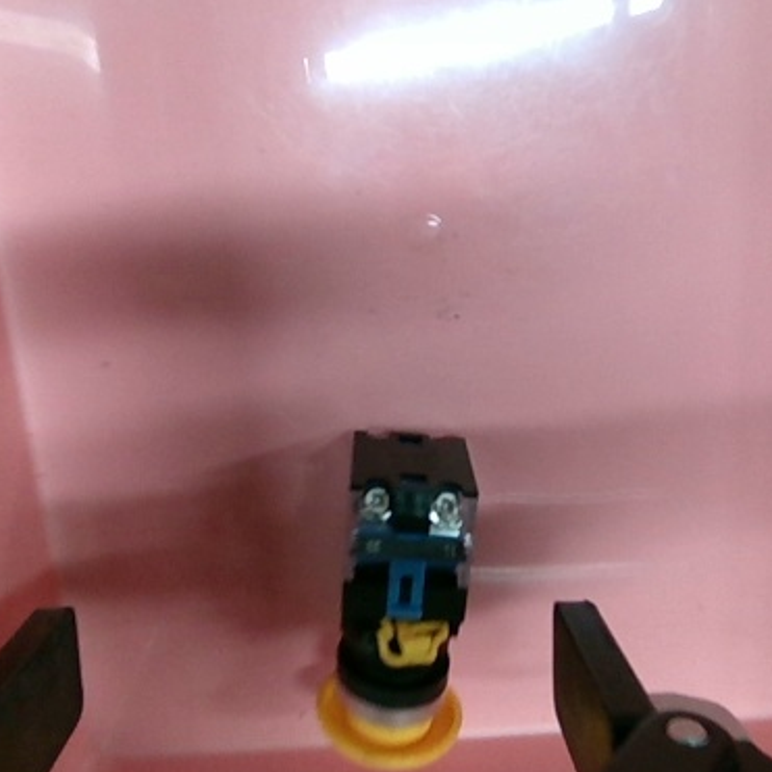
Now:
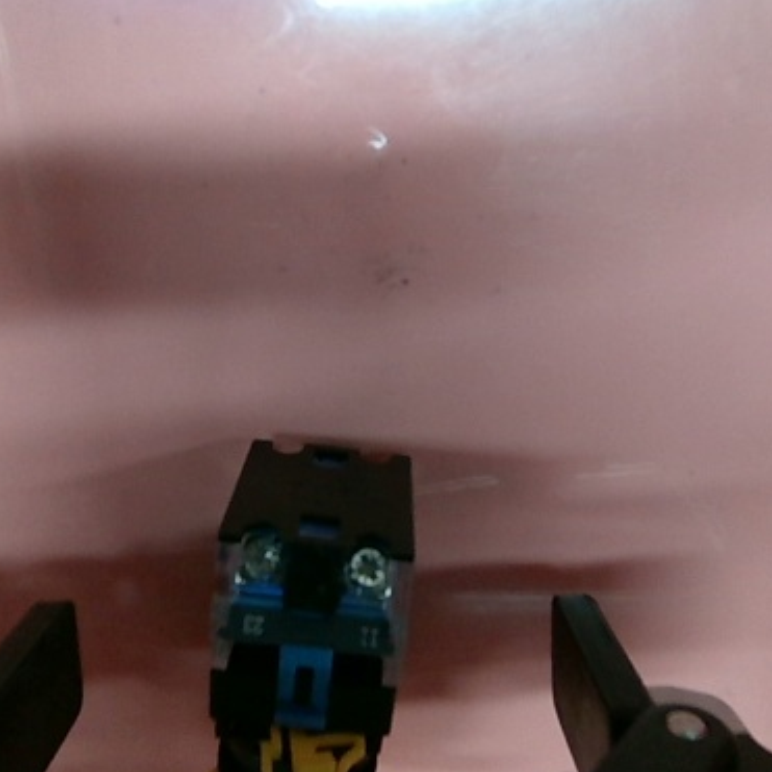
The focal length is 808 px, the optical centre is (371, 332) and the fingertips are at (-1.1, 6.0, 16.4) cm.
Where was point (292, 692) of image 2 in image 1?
[398, 594]
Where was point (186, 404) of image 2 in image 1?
[305, 408]
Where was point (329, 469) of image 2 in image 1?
[411, 447]
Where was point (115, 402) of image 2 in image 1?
[255, 409]
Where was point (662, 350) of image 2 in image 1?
[637, 357]
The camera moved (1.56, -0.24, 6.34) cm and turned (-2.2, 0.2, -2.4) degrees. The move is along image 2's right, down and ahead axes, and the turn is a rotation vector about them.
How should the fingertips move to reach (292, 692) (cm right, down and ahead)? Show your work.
Match in image 1: (398, 594)
Lens distortion: small
Without the rotation = (398, 594) rotated by (2.2, -0.2, 2.4) degrees = (385, 561)
Parallax in y = 561 - 692 = -131 px
Pixels from centre = 561 - 332 = 229 px
Depth = (focal length * move down - pixels from centre * move ahead) / parallax = (808 * (-0.24) - 229 * 6.34) / (-131) = (-193.92 - 1451.86) / (-131) = -1645.78 / (-131) = 12.6 cm
Right of the camera = (x - centre x) * depth / focal length = (292 - 371) * 12.6 / 808 = -1.2 cm
Down from the camera = (y - centre y) * depth / focal length = (692 - 332) * 12.6 / 808 = 5.6 cm
Offset = (right, down, depth) - fingertips = (-1.2, 5.6, 12.6) - (-1.1, 6.0, 16.4) = (-0.1, -0.4, -3.8) cm
Would closing now pinch that exact spot? maybe
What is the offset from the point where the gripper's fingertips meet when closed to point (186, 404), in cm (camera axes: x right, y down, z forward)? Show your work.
Match in image 1: (305, 408)
Lens distortion: small
Without the rotation = (305, 408) rotated by (2.2, -0.2, 2.4) degrees = (300, 374)
Parallax in x = 300 - 186 = 114 px
Pixels from centre = 300 - 371 = -71 px
Depth = (focal length * move right - pixels from centre * move ahead) / parallax = (808 * 1.56 - (-71) * 6.34) / 114 = (1260.48 - (-450.14)) / 114 = 1710.62 / 114 = 15.0 cm
Right of the camera = (x - centre x) * depth / focal length = (186 - 371) * 15.0 / 808 = -3.4 cm
Down from the camera = (y - centre y) * depth / focal length = (404 - 332) * 15.0 / 808 = 1.3 cm
Offset = (right, down, depth) - fingertips = (-3.4, 1.3, 15.0) - (-1.1, 6.0, 16.4) = (-2.3, -4.7, -1.4) cm
Would closing now pinch that exact spot? no
